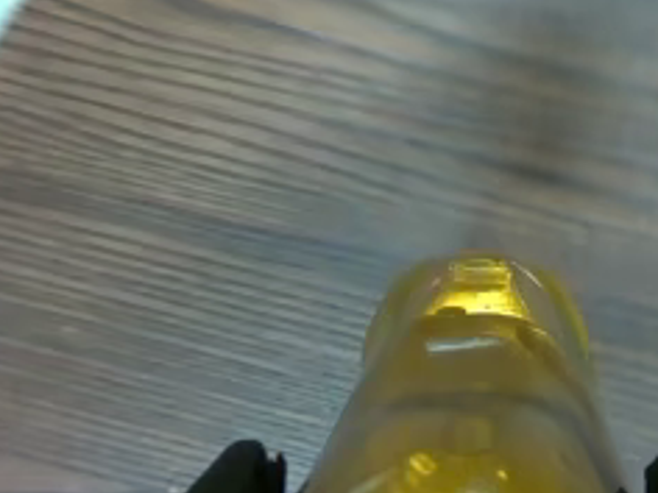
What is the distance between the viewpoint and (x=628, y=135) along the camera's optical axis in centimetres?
24.6

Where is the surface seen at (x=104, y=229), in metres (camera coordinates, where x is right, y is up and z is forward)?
(-0.066, 0.006, 0.290)

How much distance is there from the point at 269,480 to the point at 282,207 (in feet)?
0.61

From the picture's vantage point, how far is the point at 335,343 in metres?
0.28

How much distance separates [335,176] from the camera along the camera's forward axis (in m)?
0.27

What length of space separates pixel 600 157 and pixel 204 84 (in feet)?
0.39

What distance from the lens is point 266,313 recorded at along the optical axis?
28.3cm

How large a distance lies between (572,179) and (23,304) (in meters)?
0.17

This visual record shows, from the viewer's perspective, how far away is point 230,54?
270mm

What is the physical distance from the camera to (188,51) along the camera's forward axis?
0.27 meters

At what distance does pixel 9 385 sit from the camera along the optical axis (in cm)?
30.8

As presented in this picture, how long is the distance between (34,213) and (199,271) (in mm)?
54

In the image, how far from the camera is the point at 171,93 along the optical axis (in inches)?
10.89

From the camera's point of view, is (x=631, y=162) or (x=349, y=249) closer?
(x=631, y=162)

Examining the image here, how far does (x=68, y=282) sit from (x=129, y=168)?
0.136 ft

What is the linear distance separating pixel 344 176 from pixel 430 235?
31mm

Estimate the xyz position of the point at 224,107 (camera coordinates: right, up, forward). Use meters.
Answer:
(-0.030, 0.042, 0.273)

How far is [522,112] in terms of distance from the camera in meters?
0.25

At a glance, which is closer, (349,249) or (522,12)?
(522,12)

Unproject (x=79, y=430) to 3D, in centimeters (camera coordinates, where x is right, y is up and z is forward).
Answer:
(-7.5, -5.6, 30.5)
